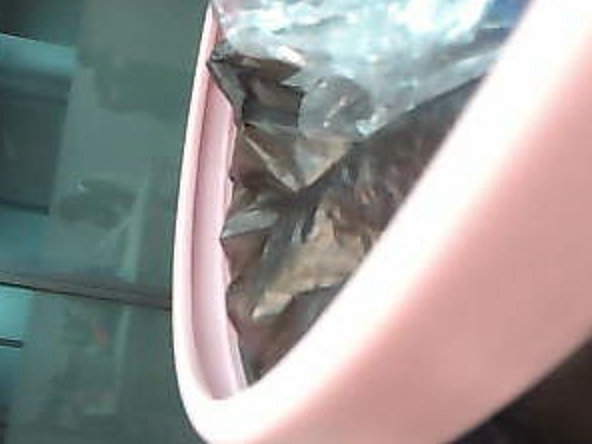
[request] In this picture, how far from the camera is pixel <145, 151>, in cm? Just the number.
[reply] 293.2
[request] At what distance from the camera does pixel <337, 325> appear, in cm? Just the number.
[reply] 6.9
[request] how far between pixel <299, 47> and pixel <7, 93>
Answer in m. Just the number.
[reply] 3.083
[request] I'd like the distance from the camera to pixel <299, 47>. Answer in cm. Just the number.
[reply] 13.0
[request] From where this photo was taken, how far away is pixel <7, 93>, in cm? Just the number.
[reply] 302.7
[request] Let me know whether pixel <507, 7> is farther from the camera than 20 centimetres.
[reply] no
